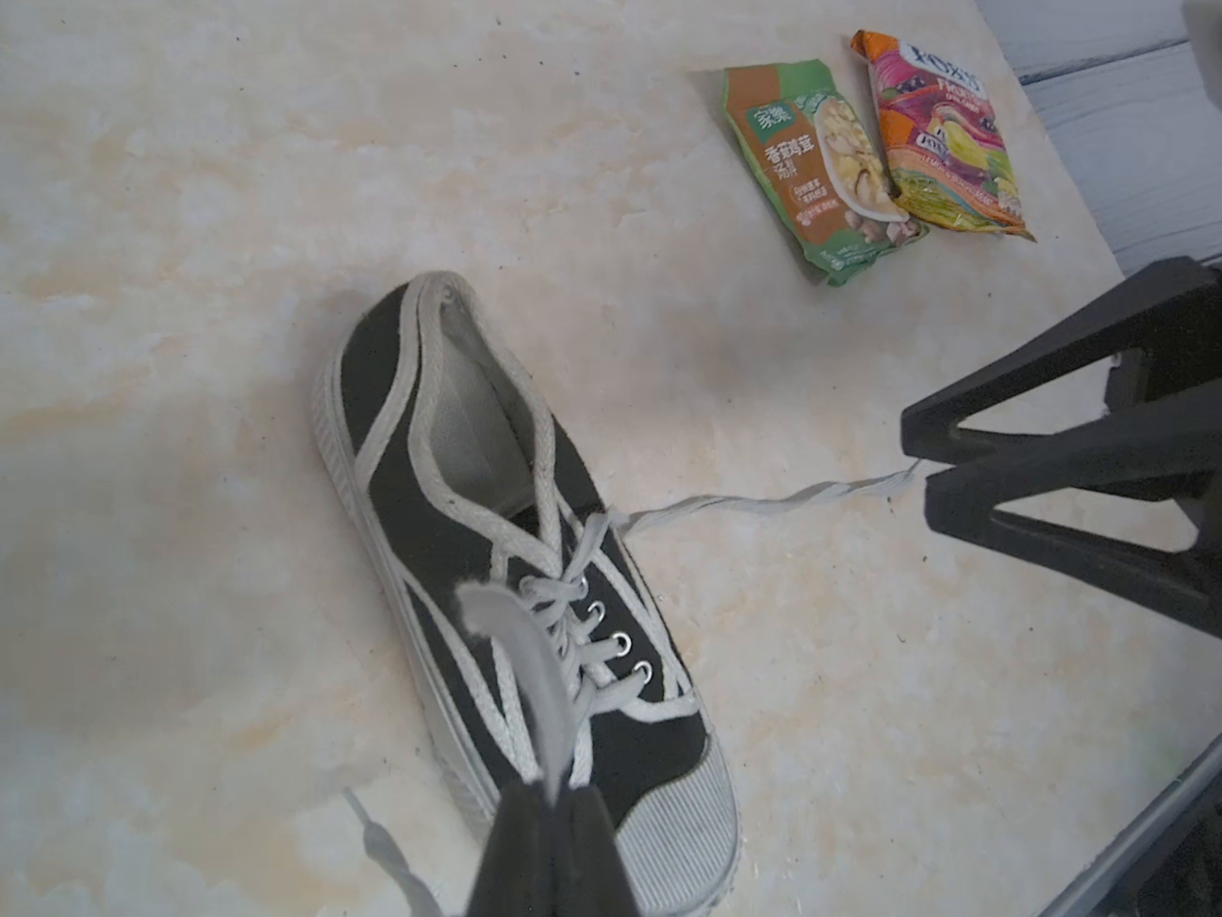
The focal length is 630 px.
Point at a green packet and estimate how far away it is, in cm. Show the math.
Position in the image: (807, 146)
Opposite edges: (756, 66), (875, 260)
Size in the image = sqrt((875 - 756)**2 + (260 - 66)**2) = 228 px
Actual size ~ 14.2 cm
Depth = focal length * actual size / size in the image = 630 * 14.2 / 228 = 39.2 cm
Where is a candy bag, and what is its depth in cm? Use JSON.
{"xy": [939, 131], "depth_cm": 44.5}
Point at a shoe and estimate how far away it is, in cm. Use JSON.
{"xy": [405, 378], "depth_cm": 22.5}
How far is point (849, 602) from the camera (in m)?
0.329
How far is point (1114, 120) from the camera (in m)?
0.569
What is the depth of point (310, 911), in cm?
20.8
